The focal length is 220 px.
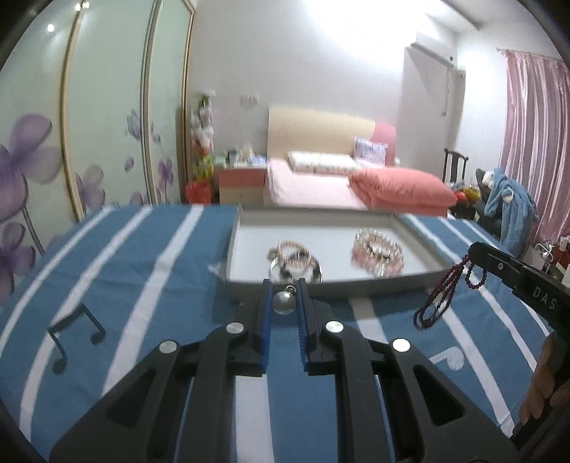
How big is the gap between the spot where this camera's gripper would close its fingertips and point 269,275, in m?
0.153

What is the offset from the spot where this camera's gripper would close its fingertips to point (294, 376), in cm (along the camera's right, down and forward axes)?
(0.9, 9.5, 3.4)

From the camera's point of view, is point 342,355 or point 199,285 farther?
point 199,285

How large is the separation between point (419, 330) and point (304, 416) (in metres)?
0.168

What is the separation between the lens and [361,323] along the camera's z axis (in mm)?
221

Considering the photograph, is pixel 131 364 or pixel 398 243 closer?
pixel 131 364

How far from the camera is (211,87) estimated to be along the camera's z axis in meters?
1.777

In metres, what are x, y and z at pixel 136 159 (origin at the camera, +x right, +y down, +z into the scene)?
(-0.980, -0.486, 1.153)

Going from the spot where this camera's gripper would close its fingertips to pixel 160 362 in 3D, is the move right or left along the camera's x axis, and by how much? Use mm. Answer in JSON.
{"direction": "left", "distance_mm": 39}

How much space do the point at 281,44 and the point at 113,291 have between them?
2.452m

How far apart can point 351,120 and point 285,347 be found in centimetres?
238.9

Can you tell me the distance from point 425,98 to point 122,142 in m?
3.189

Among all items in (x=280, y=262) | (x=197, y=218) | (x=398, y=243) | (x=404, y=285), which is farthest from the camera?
(x=197, y=218)

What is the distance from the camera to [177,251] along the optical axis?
311mm

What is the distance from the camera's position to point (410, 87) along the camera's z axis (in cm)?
191.7

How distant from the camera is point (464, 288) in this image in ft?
0.876

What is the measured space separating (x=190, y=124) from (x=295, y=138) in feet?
3.529

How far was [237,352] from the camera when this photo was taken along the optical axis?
0.066 m

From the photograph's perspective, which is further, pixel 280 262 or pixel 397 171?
pixel 397 171

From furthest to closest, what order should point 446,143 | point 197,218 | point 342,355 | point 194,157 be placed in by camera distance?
point 446,143
point 194,157
point 197,218
point 342,355

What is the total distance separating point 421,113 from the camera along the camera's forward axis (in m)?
2.090

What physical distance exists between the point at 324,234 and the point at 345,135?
2.098 m

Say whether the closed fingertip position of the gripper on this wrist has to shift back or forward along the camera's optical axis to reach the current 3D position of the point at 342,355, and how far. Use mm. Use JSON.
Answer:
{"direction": "back", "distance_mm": 70}

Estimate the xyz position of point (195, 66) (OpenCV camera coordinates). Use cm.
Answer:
(-91.0, -170.3, 162.3)

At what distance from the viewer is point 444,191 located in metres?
1.196

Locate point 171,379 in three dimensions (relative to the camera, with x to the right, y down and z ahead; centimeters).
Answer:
(-3.4, 4.4, 4.8)

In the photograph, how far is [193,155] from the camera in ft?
6.489
